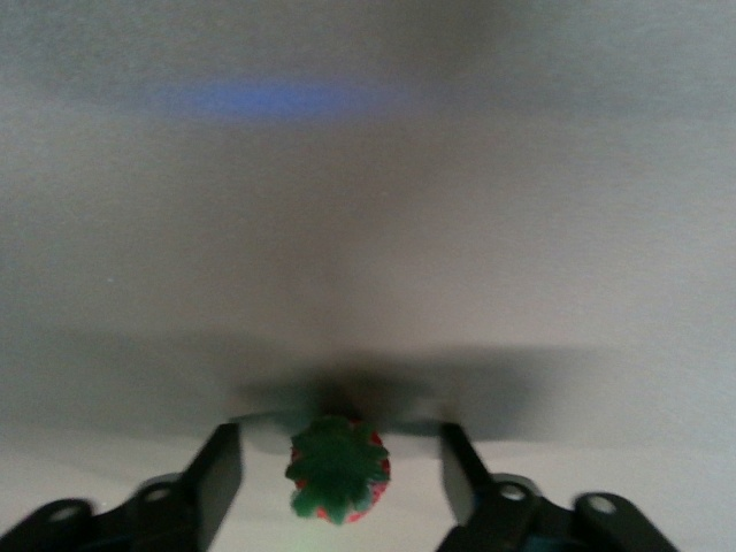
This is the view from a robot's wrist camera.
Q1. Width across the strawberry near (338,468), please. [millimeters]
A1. 30 mm

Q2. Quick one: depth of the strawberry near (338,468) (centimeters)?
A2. 12.9 cm

